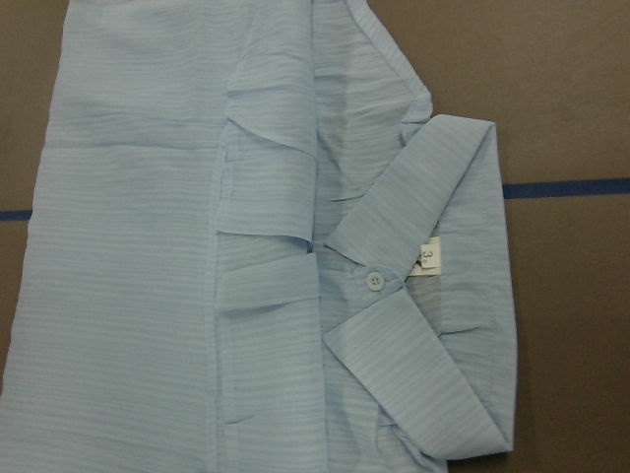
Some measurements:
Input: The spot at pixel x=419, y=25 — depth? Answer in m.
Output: I'd estimate 0.342 meters.
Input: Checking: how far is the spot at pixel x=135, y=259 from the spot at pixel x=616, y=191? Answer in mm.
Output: 341 millimeters or so.
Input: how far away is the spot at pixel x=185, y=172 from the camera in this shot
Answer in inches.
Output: Estimated at 14.5 inches.
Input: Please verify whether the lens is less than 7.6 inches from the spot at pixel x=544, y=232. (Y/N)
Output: N
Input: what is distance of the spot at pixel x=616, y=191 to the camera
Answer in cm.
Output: The spot at pixel x=616, y=191 sits about 27.3 centimeters away.
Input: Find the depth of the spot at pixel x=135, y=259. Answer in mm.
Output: It's roughly 364 millimeters from the lens.
